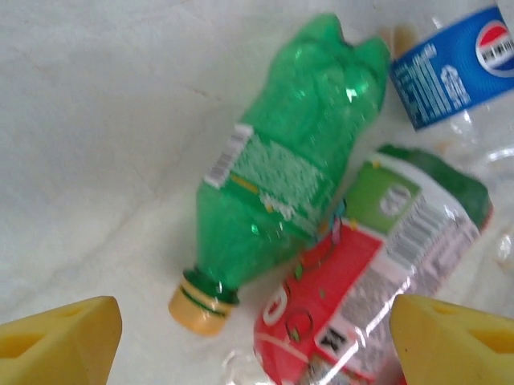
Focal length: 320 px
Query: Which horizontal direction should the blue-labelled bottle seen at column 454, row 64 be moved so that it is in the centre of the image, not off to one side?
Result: Left
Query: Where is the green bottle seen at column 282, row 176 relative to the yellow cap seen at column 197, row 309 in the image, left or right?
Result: Right
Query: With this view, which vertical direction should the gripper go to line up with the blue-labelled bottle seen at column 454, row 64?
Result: Up
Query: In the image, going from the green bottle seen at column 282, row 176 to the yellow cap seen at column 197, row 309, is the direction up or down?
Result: Down
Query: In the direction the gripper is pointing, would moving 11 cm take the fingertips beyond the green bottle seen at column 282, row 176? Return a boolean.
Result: True
